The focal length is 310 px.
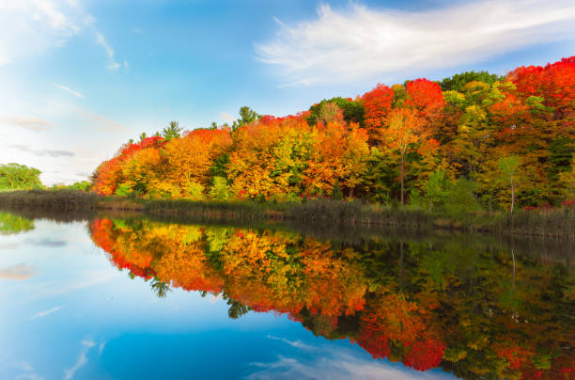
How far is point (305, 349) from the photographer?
3869mm

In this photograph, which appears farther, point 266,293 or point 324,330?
point 266,293

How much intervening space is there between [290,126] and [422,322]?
1284 inches

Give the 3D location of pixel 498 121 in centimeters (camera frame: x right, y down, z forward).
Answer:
(1940, -626, 2820)

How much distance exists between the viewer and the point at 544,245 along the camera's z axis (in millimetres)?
13859

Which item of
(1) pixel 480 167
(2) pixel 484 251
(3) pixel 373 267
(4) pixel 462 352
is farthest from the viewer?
(1) pixel 480 167

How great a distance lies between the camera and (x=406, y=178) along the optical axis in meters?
31.5

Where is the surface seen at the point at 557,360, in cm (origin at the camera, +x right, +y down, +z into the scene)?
(307, 194, 349)

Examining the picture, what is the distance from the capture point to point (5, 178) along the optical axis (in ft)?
219

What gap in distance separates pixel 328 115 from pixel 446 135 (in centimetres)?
1459

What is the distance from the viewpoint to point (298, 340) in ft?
13.6

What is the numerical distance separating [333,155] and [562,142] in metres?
18.9

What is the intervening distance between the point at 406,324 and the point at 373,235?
12080 millimetres

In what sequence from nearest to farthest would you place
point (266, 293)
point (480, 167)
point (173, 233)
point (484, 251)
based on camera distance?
point (266, 293), point (484, 251), point (173, 233), point (480, 167)

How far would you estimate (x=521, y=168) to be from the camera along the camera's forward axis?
973 inches

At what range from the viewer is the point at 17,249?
912 cm

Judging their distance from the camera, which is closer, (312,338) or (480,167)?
(312,338)

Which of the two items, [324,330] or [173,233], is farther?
[173,233]

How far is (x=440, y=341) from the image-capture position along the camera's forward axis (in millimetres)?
3979

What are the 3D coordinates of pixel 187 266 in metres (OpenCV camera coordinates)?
(-2.57, 1.97, 7.87)

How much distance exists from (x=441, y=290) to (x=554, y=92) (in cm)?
2991

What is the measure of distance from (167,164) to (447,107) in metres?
36.2

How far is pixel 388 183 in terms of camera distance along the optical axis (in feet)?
112
